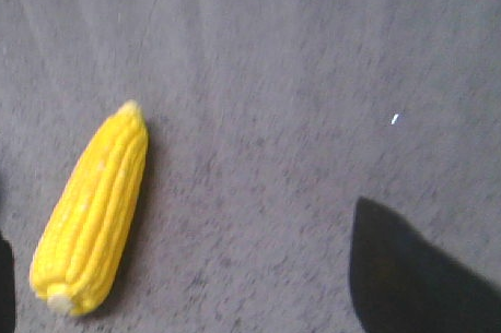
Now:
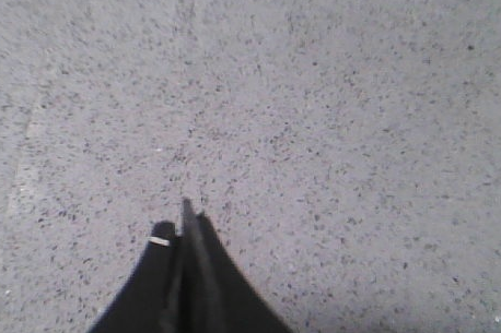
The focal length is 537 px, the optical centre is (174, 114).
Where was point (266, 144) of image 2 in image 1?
[267, 273]
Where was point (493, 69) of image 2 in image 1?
[453, 213]
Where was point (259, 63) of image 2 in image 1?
[262, 208]
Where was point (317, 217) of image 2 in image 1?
out of view
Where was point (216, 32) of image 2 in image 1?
[227, 183]
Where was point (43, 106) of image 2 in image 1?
hidden
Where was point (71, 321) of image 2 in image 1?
out of view
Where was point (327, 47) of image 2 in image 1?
[317, 195]
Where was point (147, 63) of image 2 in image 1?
[171, 208]
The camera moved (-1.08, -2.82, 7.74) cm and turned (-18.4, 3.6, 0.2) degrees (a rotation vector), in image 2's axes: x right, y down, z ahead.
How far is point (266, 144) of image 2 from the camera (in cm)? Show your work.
Same point in image 1: (267, 273)
Lens distortion: small
Without the rotation = (267, 273) rotated by (18.4, -3.6, -0.2) degrees = (230, 95)
Parallax in y = 95 - 144 = -49 px
Pixels from centre = 95 - 114 = -19 px
Depth = (focal length * move down - pixels from centre * move ahead) / parallax = (537 * (-2.82) - (-19) * 7.74) / (-49) = (-1514.34 - (-147.06)) / (-49) = -1367.28 / (-49) = 27.9 cm
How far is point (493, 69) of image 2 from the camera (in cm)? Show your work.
Same point in image 1: (453, 213)
Lens distortion: small
Without the rotation = (453, 213) rotated by (18.4, -3.6, -0.2) degrees = (410, 38)
Parallax in x = 410 - 493 = -83 px
Pixels from centre = 410 - 174 = 236 px
Depth = (focal length * move right - pixels from centre * move ahead) / parallax = (537 * (-1.08) - 236 * 7.74) / (-83) = (-579.96 - 1826.64) / (-83) = -2406.6 / (-83) = 29.0 cm
